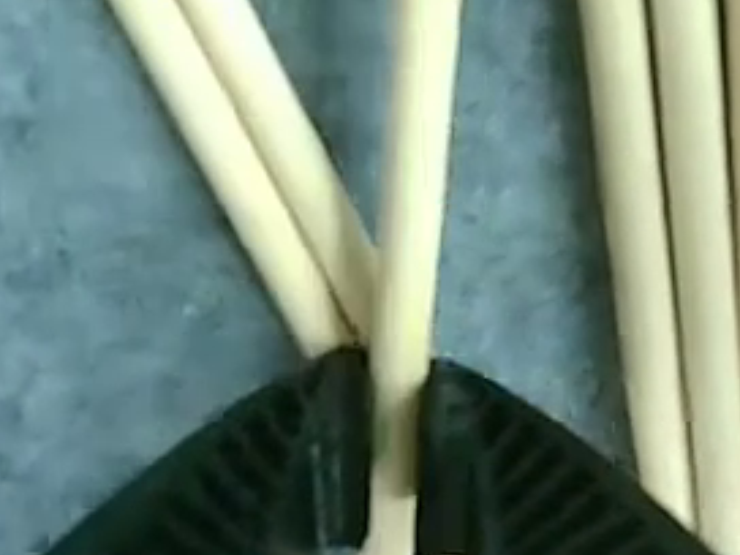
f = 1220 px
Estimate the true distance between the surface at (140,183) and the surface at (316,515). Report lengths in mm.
Approximately 36 mm
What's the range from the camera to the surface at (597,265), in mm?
Approximately 123 mm
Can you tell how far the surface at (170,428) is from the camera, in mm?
Approximately 130 mm
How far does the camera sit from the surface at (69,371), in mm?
Approximately 128 mm
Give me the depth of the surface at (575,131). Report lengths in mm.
Approximately 118 mm
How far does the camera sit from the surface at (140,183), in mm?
Approximately 120 mm
